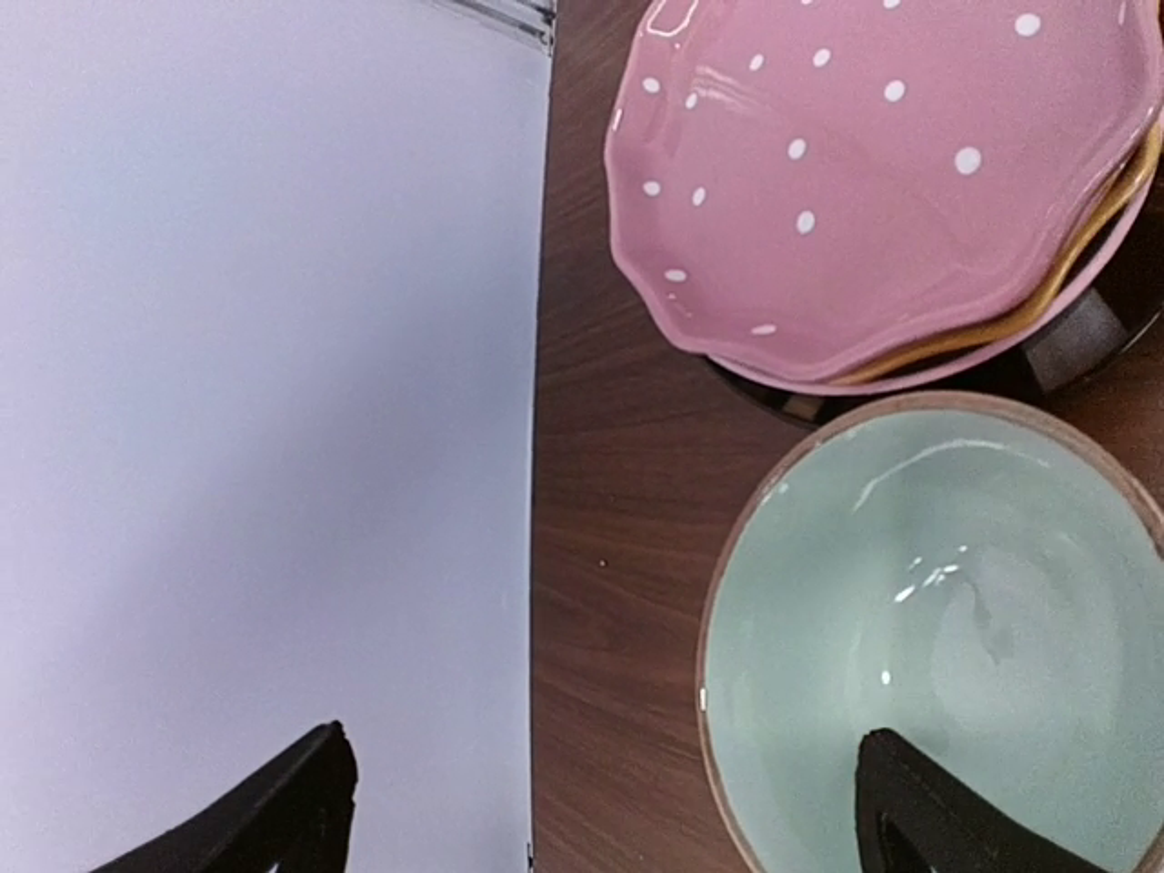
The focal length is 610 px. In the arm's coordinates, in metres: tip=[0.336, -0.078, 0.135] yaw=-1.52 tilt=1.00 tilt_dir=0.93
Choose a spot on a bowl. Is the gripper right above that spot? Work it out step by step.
Bowl: at (846, 180)
Spot straight below the gripper: (837, 689)
Offset right in the image ≈ 0.017 m
Offset up in the image ≈ 0.132 m
Image right, in the arm's axes = (cos(yaw), sin(yaw)) = (cos(-1.52), sin(-1.52)) = (0.051, -0.999)
Image up, in the arm's axes = (-sin(yaw), cos(yaw)) = (0.999, 0.051)
Move = offset right × image right + offset up × image up = 0.017 × (0.051, -0.999) + 0.132 × (0.999, 0.051) = (0.133, -0.010) m
Goal = tip + move = (0.336, -0.078) + (0.133, -0.010) = (0.469, -0.088) m
Length of the move = √(0.133² + (-0.010)²) = 0.133 m
Lined up (within 0.02 m)? 0.133 ≥ 0.02, so no
